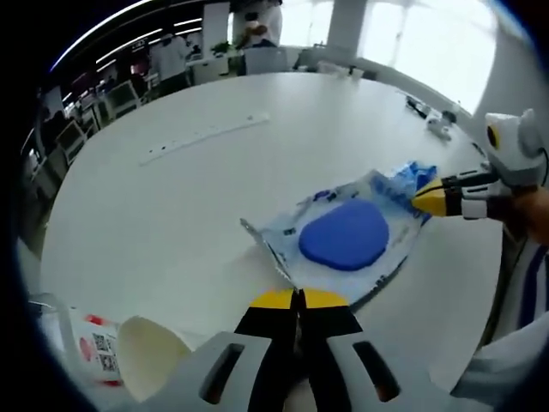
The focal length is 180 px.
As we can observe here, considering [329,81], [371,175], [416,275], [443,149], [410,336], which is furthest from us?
[329,81]

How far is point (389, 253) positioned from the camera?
0.177 metres

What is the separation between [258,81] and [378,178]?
0.686 meters

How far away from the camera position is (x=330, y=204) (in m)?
0.212

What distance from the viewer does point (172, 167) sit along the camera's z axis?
0.249 m

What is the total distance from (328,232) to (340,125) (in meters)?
0.301

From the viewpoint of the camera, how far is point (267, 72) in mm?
1428

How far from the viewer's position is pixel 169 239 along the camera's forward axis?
0.175 metres

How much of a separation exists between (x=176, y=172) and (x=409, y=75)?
2436 mm

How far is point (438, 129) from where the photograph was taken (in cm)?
49.9

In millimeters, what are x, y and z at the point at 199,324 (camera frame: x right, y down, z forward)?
(-86, 103, 128)

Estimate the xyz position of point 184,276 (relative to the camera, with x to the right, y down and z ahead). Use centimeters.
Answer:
(-11.0, 6.6, 15.3)

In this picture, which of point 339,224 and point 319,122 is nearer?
point 339,224

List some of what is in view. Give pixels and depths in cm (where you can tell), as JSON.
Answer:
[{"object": "red-printed packet", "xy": [99, 348]}, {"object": "clear plastic packet", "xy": [352, 236]}, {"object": "white paper cup", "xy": [150, 356]}, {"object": "long white strip", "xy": [204, 135], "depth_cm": 31.1}, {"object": "round white table", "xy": [206, 197], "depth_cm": 21.7}]

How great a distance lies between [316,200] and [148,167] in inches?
11.78

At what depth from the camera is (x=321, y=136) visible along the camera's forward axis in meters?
0.333

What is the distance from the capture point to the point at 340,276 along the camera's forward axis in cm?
15.9

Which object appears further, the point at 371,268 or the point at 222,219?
the point at 222,219
